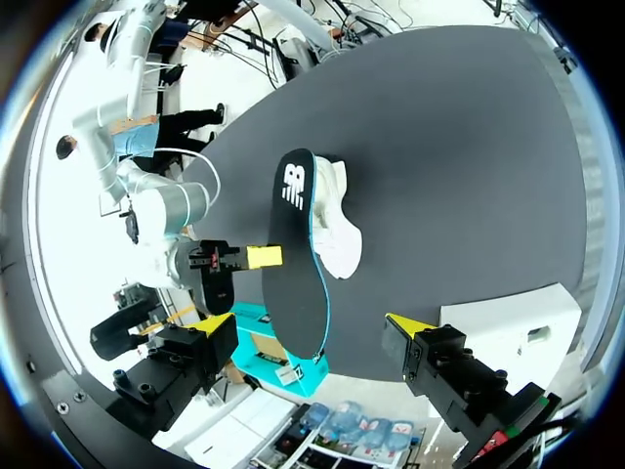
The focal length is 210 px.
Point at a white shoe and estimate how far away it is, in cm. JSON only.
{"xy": [337, 239], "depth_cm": 43.4}
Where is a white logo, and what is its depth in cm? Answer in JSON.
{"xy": [294, 173], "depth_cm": 24.0}
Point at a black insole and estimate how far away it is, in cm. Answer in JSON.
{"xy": [294, 287], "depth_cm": 23.7}
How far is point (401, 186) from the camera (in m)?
0.403
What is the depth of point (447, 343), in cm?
5.7
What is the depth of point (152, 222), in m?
0.313
